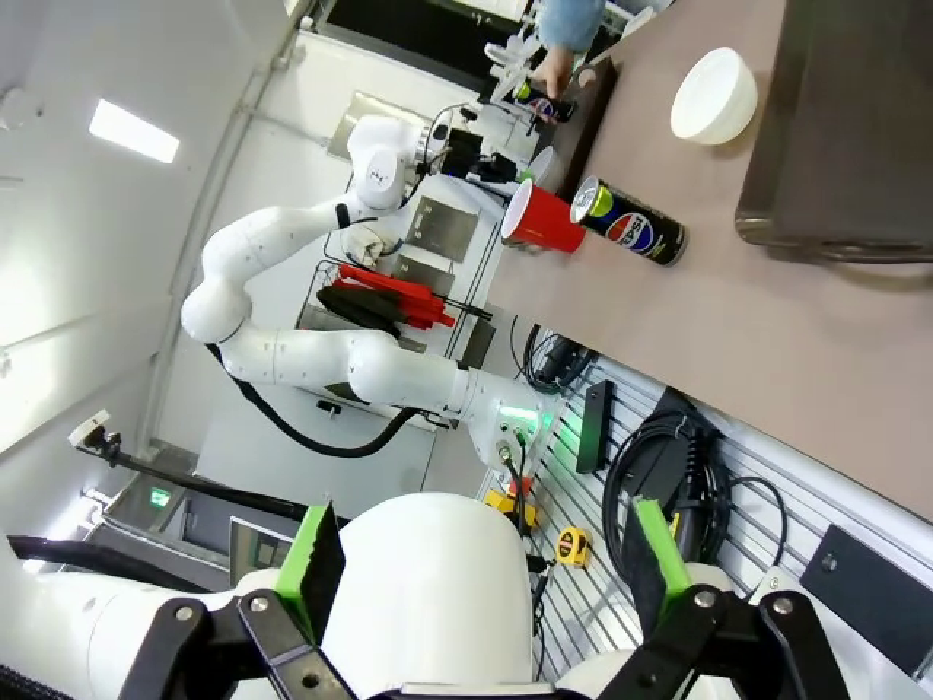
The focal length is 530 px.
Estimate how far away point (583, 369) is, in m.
0.958
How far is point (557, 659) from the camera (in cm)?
69.0
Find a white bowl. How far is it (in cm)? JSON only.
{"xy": [717, 95], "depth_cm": 42.5}
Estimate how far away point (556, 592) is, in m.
0.772
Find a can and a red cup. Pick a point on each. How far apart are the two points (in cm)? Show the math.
Can: at (601, 207), depth ≈ 47.6 cm
Red cup: at (535, 219), depth ≈ 75.8 cm
Gap across the image ≈ 6.9 cm
Depth gap = 75.8 − 47.6 = 28.2 cm
Total distance = √(gap across the image² + depth gap²) = √(6.9² + 28.2²) = 29.0 cm
